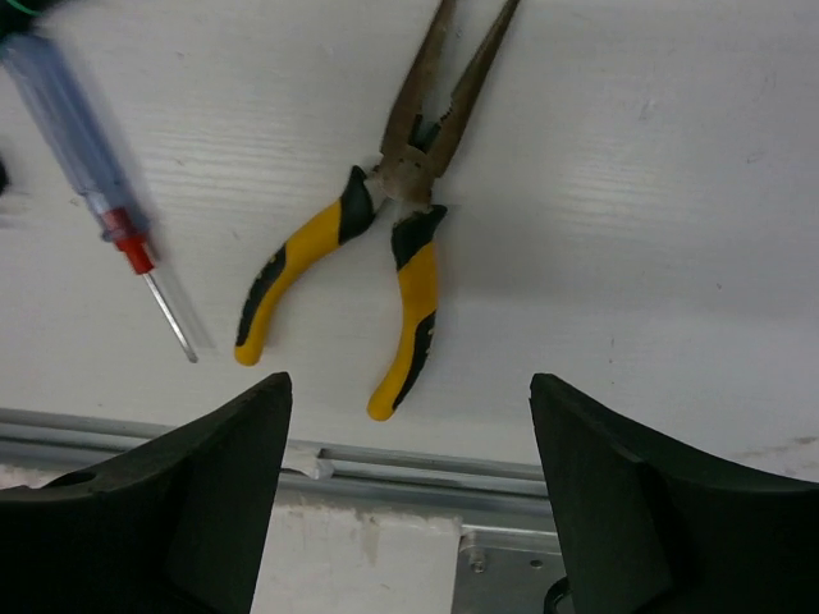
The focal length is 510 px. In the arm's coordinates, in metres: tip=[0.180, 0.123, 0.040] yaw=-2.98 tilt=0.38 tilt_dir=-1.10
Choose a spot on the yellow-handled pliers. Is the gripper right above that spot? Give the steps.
Yellow-handled pliers: pixel (416, 150)
Where the gripper would land: (424, 317)
Gap right in the picture ≈ -0.002 m
Gap up in the picture ≈ 0.060 m
Picture right, in the arm's axes = (cos(yaw), sin(yaw)) = (cos(-2.98), sin(-2.98)) = (-0.987, -0.161)
Picture up, in the arm's axes = (-sin(yaw), cos(yaw)) = (0.161, -0.987)
Move = gap right * picture right + gap up * picture up = -0.002 * (-0.987, -0.161) + 0.060 * (0.161, -0.987) = (0.012, -0.059) m
New position = tip + move = (0.180, 0.123) + (0.012, -0.059) = (0.192, 0.064) m
Length of the move = sqrt(0.012^2 + (-0.059)^2) = 0.060 m
Lined up (within 0.02 m)? 0.060 >= 0.02, so no
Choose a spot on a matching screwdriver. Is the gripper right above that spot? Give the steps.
Matching screwdriver: pixel (35, 63)
Where the gripper would land: (424, 317)
Gap right in the picture ≈ -0.129 m
Gap up in the picture ≈ 0.087 m
Picture right, in the arm's axes = (cos(yaw), sin(yaw)) = (cos(-2.98), sin(-2.98)) = (-0.987, -0.161)
Picture up, in the arm's axes = (-sin(yaw), cos(yaw)) = (0.161, -0.987)
Move = gap right * picture right + gap up * picture up = -0.129 * (-0.987, -0.161) + 0.087 * (0.161, -0.987) = (0.141, -0.065) m
New position = tip + move = (0.180, 0.123) + (0.141, -0.065) = (0.321, 0.058) m
Length of the move = sqrt(0.141^2 + (-0.065)^2) = 0.155 m
Lined up (within 0.02 m)? 0.155 >= 0.02, so no
